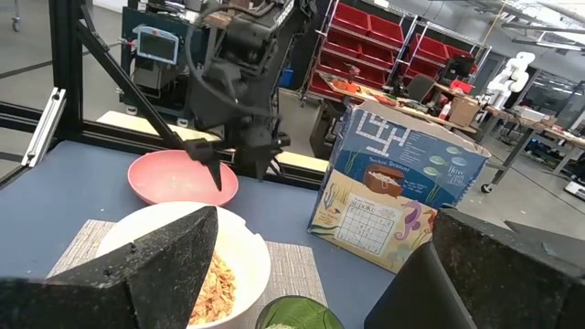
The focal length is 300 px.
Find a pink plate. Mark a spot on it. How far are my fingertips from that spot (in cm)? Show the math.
Where the fingertips would meet: at (322, 216), depth ≈ 10.9 cm
Pink plate: at (169, 177), depth ≈ 56.0 cm
Forward = object depth − fingertip depth = 56.0 − 10.9 = 45.1 cm
Right of the fingertips ≈ -24.6 cm
Down from the fingertips ≈ 0.3 cm
Straight-line distance = √(forward² + right² + down²) = √(45.1² + (-24.6)² + 0.3²) = 51.4 cm
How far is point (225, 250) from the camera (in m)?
0.401
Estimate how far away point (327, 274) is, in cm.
48.2
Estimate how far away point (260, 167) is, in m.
0.525
